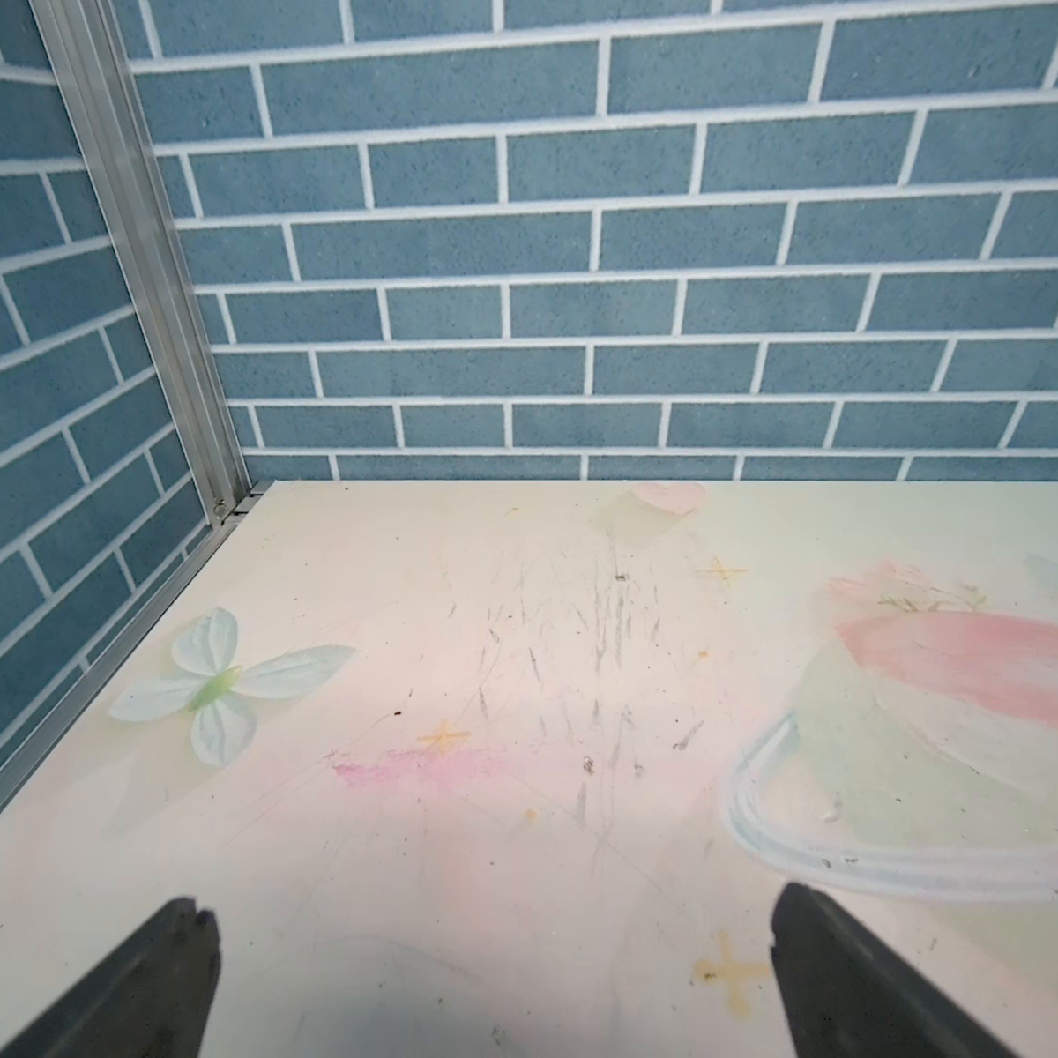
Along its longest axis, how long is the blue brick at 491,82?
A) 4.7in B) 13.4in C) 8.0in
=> C
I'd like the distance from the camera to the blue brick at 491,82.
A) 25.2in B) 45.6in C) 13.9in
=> C
